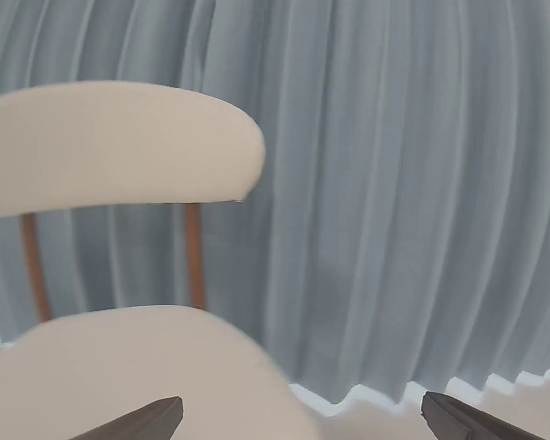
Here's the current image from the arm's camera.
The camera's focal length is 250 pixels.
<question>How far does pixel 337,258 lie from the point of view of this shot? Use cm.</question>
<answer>Approximately 60.3 cm.</answer>
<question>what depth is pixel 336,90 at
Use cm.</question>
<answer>Close to 56.0 cm.</answer>
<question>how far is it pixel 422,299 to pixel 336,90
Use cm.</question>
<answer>approx 55.7 cm</answer>
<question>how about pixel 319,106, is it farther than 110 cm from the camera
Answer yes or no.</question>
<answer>no</answer>
